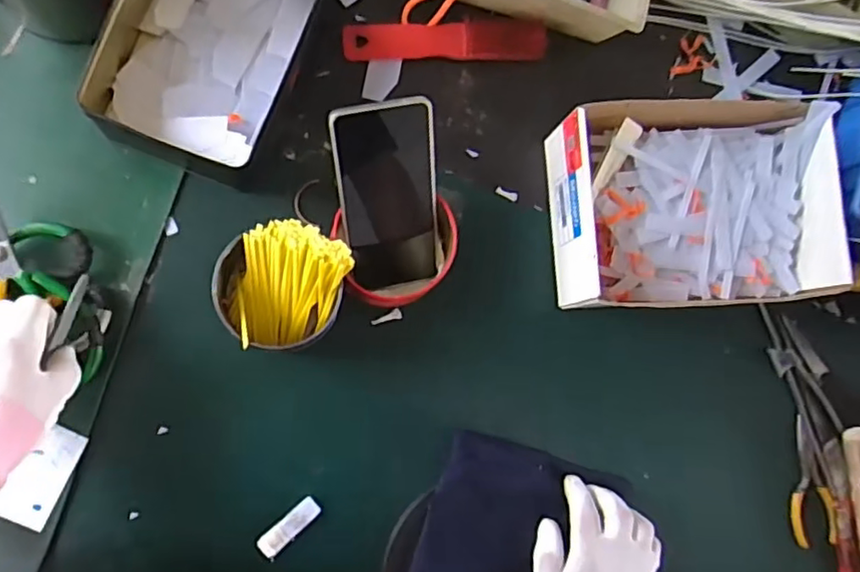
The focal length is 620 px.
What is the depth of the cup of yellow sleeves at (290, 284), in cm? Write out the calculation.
Edge pixels: (213, 269), (352, 269)
True size across the line of sight ≈ 11.4 cm
Apparent size = 352 - 213 = 139 px
Distance = focal length * true size / apparent size = 620 * 11.4 / 139 = 50.8 cm
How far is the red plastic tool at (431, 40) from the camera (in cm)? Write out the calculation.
Edge pixels: (342, 40), (547, 40)
True size across the line of sight ≈ 19.2 cm
Apparent size = 547 - 342 = 205 px
Distance = focal length * true size / apparent size = 620 * 19.2 / 205 = 58.1 cm
